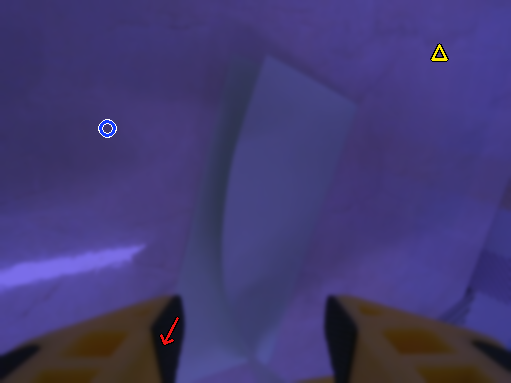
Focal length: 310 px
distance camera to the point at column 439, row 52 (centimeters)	25.3
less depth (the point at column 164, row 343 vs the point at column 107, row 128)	point at column 164, row 343
